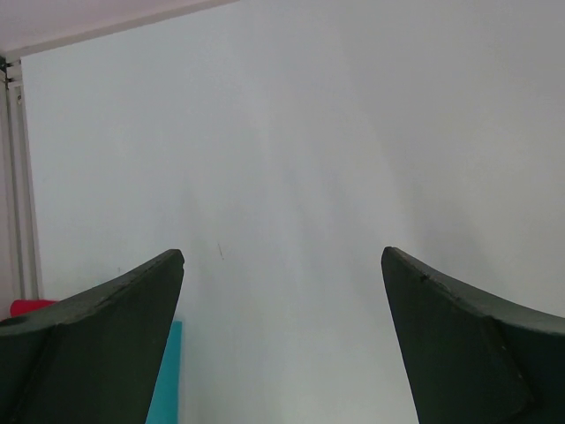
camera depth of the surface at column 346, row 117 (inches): 20
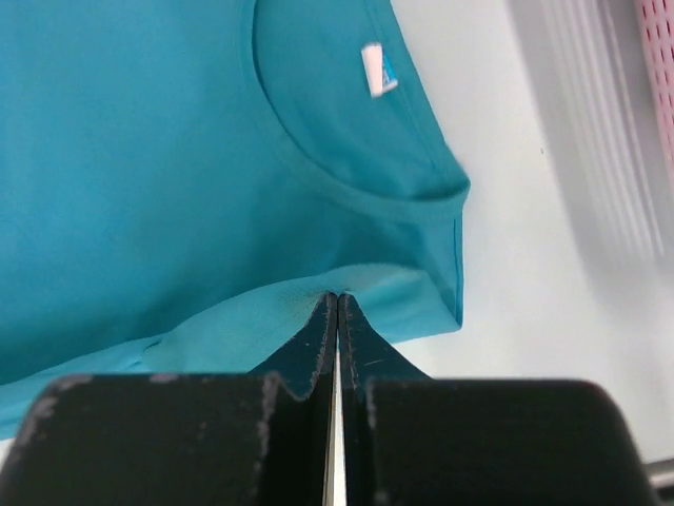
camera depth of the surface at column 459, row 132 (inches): 9
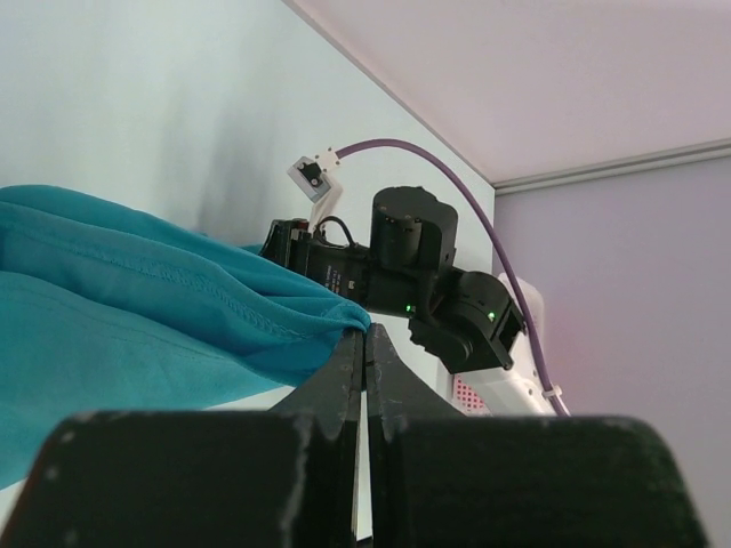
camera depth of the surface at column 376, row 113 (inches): 29
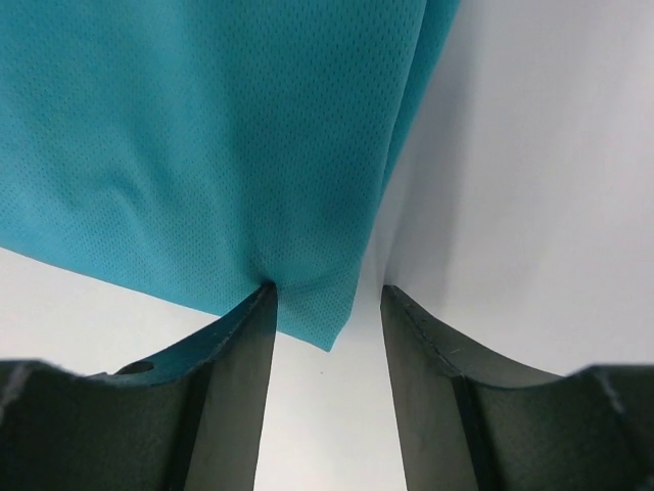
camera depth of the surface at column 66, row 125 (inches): 5
